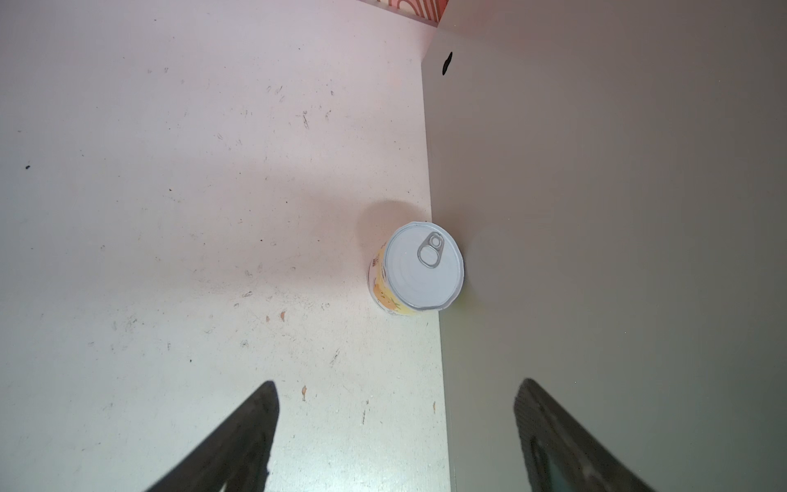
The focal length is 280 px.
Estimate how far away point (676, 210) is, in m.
0.112
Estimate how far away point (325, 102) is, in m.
0.326
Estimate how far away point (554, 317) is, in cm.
16.0
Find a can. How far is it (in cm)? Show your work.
Pixel: (416, 269)
Endpoints: (406, 224), (422, 311)
Apparent span = √((422 − 406)² + (311 − 224)²) = 88 px
Actual span ≈ 7.0 cm
Depth = focal length × actual span ÷ apparent span = 280 × 7.0 ÷ 88 = 22.3 cm
